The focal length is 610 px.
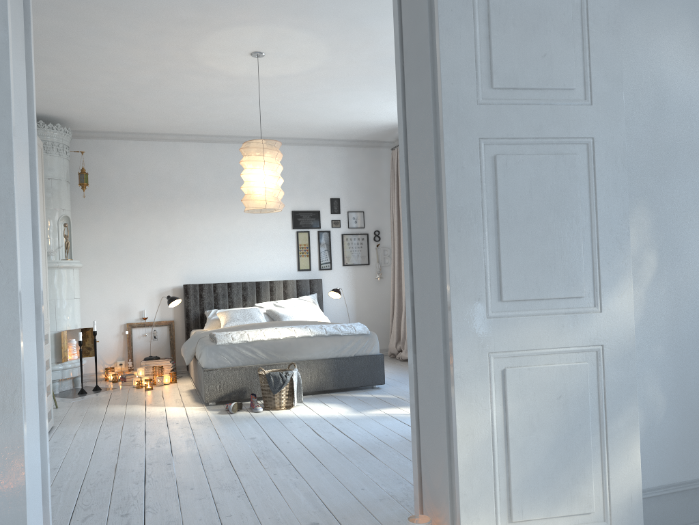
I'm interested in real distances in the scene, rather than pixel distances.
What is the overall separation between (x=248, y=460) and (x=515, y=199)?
91.3 inches

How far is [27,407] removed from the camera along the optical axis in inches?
67.0

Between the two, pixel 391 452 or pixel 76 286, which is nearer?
pixel 391 452

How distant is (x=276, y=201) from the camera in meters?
4.60

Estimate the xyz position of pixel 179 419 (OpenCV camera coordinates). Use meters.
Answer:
(-1.32, 1.13, 4.70)

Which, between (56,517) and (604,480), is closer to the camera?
(604,480)

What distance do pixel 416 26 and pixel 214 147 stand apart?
555 centimetres

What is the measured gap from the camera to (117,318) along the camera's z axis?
22.8 feet

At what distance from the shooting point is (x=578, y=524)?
207 cm

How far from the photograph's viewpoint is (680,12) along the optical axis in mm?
2439

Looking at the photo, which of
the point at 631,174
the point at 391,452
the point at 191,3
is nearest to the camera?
the point at 631,174

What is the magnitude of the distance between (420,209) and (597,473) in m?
1.11

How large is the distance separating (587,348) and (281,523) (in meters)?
1.47

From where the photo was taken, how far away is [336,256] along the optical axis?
7.81m

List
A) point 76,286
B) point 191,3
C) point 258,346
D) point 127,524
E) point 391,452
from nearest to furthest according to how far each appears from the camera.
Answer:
point 127,524 → point 391,452 → point 191,3 → point 258,346 → point 76,286

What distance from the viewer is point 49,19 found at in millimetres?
3981

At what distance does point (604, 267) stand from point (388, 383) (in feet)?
13.0

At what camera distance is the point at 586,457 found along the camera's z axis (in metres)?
2.08

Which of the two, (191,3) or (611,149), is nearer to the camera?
(611,149)

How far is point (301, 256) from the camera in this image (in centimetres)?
766

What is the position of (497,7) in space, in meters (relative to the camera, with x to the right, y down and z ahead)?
(0.50, -0.90, 2.04)

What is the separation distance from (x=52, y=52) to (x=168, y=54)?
84 cm

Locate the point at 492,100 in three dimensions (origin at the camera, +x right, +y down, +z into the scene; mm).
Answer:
(482, -584, 2042)
